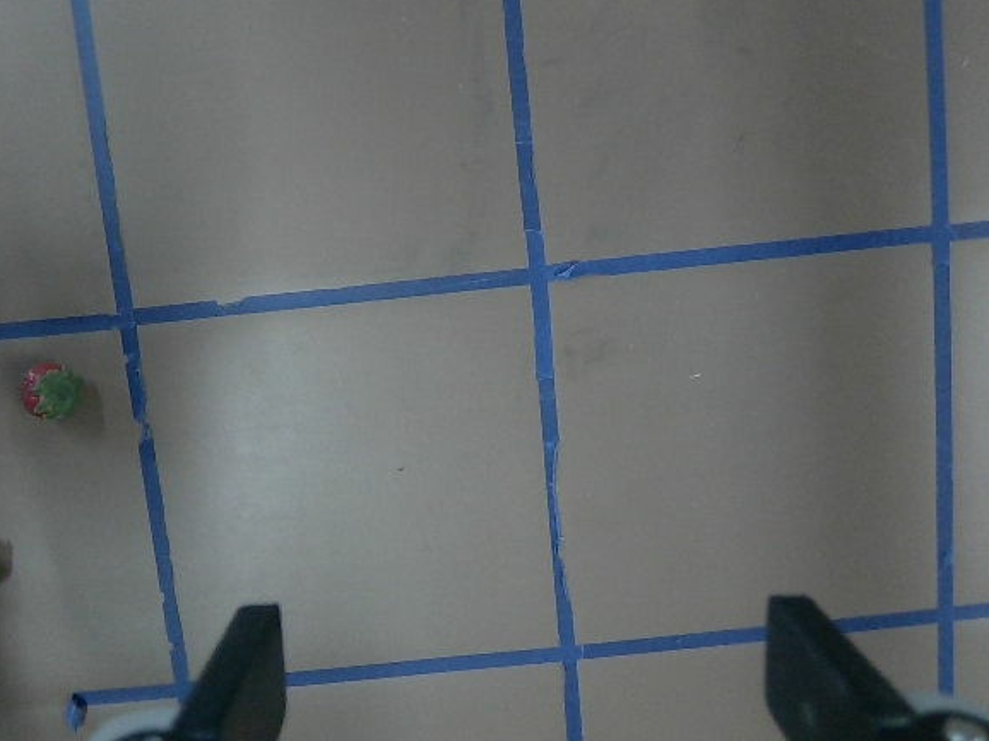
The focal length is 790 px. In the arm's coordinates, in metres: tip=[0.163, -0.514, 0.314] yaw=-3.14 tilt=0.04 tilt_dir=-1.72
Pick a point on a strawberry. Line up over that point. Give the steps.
Strawberry: at (52, 385)
Where the gripper would land: (482, 393)
Offset right in the image ≈ -0.244 m
Offset up in the image ≈ 0.012 m
Image right, in the arm's axes = (cos(yaw), sin(yaw)) = (cos(-3.14), sin(-3.14)) = (-1.000, -0.002)
Image up, in the arm's axes = (-sin(yaw), cos(yaw)) = (0.002, -1.000)
Move = offset right × image right + offset up × image up = -0.244 × (-1.000, -0.002) + 0.012 × (0.002, -1.000) = (0.244, -0.012) m
Goal = tip + move = (0.163, -0.514) + (0.244, -0.012) = (0.407, -0.526) m
Distance to move = √(0.244² + (-0.012)²) = 0.244 m
Lined up before moving (within 0.02 m)? 0.244 ≥ 0.02, so no
